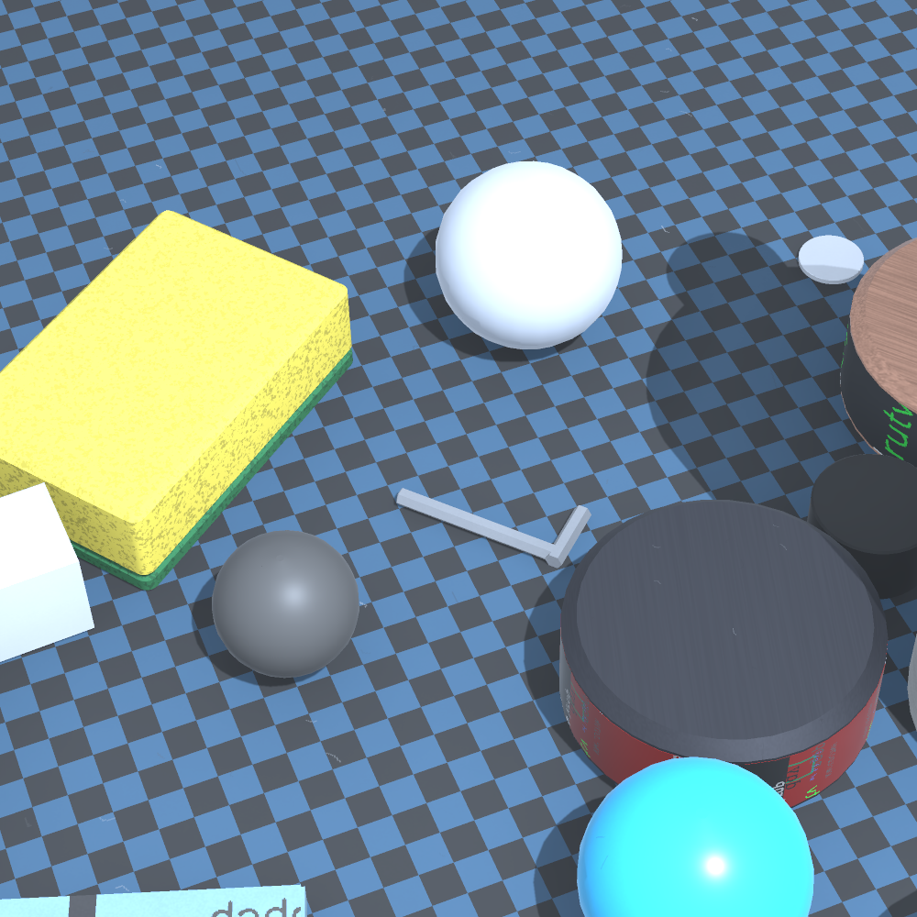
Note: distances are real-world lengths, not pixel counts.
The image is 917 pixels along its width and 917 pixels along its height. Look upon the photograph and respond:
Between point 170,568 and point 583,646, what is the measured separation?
0.429 ft

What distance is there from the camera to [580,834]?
0.584 m

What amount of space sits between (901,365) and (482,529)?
128mm

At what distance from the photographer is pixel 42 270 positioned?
725 millimetres

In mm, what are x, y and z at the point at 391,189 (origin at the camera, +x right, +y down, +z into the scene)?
(-22, -89, 746)

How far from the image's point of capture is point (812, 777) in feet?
1.893

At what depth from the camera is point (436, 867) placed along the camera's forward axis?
1.900 ft

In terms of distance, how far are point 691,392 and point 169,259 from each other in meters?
0.163

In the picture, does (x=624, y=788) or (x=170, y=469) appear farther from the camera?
(x=170, y=469)

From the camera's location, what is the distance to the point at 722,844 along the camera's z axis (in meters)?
0.518

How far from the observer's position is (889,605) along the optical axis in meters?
0.631

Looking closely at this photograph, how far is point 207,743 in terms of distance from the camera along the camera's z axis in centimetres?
60.5

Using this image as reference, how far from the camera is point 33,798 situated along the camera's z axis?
23.42 inches

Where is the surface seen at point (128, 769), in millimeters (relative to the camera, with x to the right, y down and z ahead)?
(-88, 83, 600)

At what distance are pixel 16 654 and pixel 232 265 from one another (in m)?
0.136

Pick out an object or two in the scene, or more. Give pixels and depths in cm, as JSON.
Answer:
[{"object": "sponge", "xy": [168, 391], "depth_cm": 64.4}, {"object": "cylinder", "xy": [871, 516], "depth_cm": 62.4}]

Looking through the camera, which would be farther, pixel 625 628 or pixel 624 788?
pixel 625 628

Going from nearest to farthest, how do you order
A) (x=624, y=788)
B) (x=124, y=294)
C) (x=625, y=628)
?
1. (x=624, y=788)
2. (x=625, y=628)
3. (x=124, y=294)
